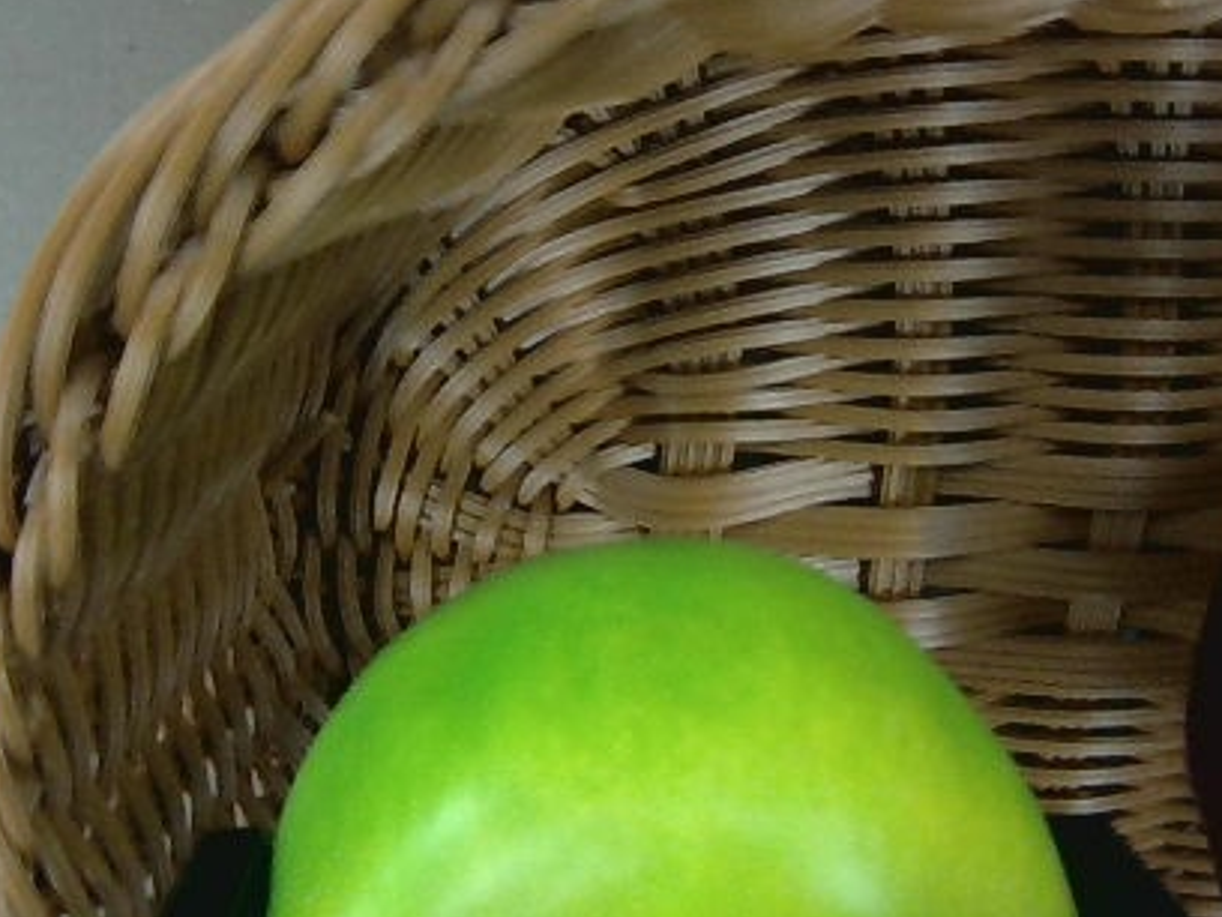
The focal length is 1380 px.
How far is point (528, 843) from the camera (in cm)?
11.4
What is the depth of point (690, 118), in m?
0.182
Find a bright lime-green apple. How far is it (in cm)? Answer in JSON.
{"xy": [651, 816], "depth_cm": 11.4}
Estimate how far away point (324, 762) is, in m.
0.130
